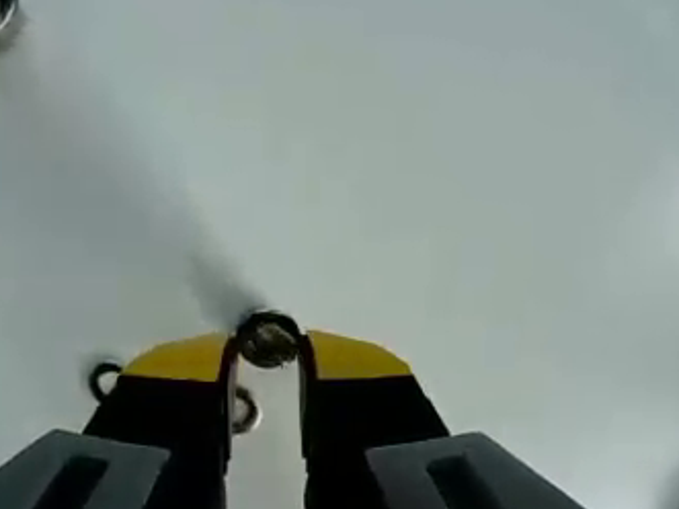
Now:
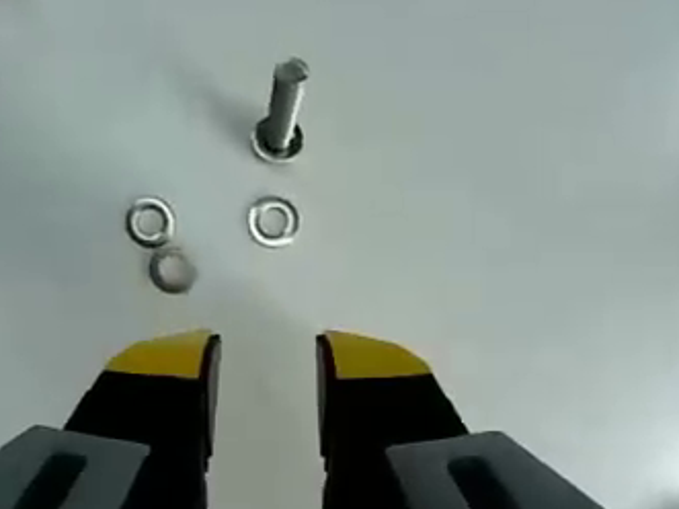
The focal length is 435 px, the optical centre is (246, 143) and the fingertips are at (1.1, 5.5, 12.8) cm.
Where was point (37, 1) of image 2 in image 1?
[27, 79]
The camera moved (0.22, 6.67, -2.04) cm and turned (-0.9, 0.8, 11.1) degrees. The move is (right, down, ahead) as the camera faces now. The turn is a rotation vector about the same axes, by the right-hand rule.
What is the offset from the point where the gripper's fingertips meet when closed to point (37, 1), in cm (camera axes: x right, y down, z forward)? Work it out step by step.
Same point in image 1: (27, 79)
Lens distortion: too large to triangulate
Depth by eye ≈ 19.8 cm
Right of the camera ≈ -10.8 cm
Down from the camera ≈ -7.4 cm
From the fingertips = (right, down, depth) − fingertips = (-10.8, -7.4, 19.8) − (1.1, 5.5, 12.8) = (-11.9, -12.9, 7.0) cm
Is that point where the fingertips would close? no
